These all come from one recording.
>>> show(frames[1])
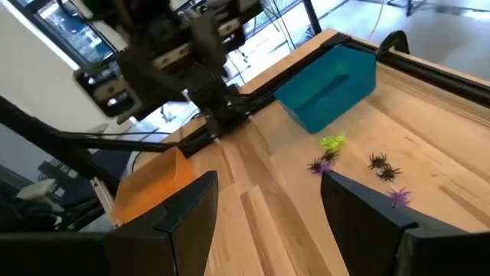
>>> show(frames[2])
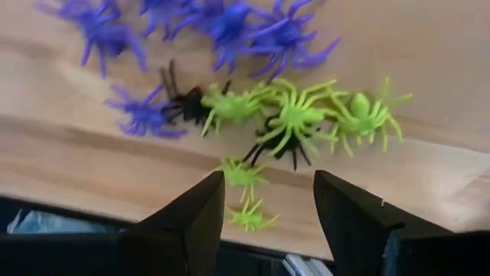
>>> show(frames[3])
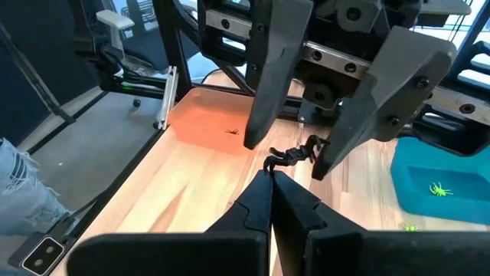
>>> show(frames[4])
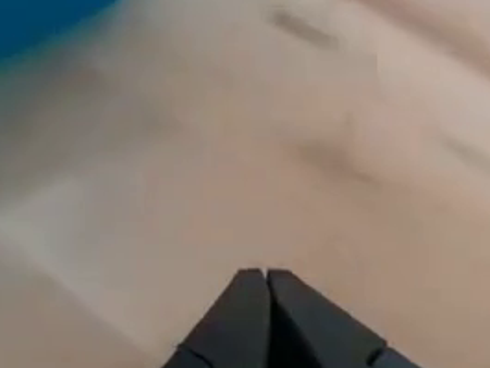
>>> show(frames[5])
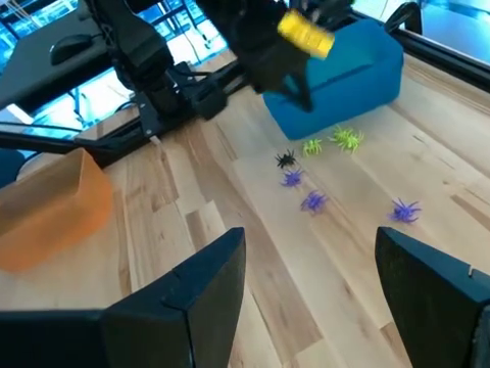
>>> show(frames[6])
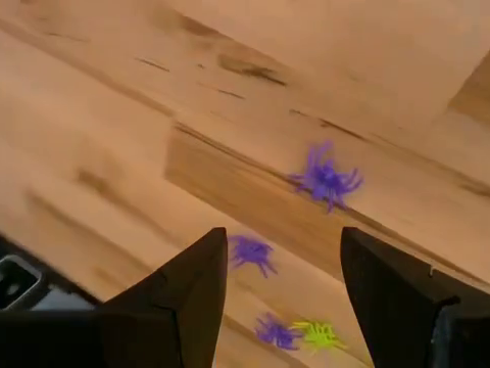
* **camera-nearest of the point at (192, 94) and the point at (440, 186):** the point at (440, 186)
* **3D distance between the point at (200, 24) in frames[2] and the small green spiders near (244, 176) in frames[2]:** 7.3 centimeters
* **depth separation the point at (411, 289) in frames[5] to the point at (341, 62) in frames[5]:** 42.9 centimeters
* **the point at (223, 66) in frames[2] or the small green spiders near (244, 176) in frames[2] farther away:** the small green spiders near (244, 176) in frames[2]
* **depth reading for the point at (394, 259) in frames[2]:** 5.6 centimeters
